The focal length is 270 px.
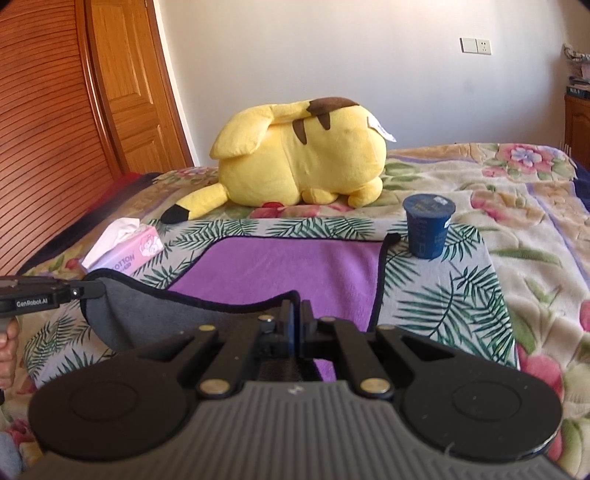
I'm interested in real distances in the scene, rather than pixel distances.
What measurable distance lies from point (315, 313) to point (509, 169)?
2.080ft

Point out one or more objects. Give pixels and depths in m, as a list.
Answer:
- towel (295, 266): 0.355 m

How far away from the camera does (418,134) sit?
1.299 meters

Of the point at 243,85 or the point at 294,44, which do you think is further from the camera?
the point at 243,85

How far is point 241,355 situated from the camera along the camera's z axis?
6.9 cm

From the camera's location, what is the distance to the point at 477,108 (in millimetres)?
1080

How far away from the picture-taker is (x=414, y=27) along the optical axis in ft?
3.178

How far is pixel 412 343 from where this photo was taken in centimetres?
7.5

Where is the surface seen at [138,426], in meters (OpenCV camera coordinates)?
(-0.031, 0.036, 0.038)

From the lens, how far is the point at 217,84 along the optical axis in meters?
1.505

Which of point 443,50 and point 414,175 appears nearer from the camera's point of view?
point 414,175

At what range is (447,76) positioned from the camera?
1.056 meters

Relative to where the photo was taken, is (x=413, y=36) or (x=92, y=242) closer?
(x=92, y=242)

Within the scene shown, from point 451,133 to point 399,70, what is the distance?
43.7 cm

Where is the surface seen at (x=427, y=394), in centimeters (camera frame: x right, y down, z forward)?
(3.0, 3.4, 4.9)

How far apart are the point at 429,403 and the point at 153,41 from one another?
7.116 feet

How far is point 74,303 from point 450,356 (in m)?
0.554

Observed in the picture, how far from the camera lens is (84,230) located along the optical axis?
0.626 m
